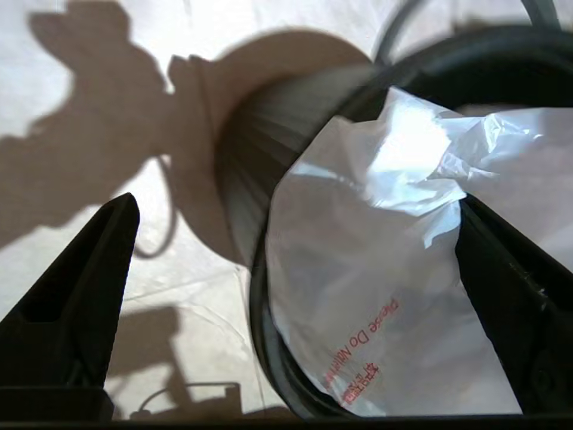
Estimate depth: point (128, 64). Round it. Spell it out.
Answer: Sixteen inches
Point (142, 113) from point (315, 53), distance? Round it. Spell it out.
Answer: Eight inches
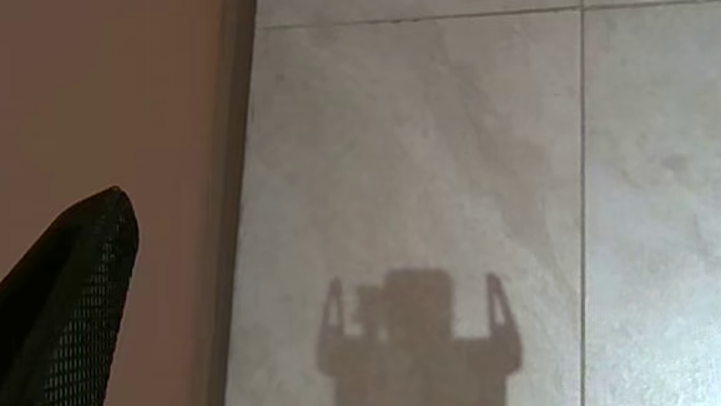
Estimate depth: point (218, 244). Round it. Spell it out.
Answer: Thirty inches
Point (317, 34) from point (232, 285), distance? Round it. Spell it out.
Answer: Ten inches
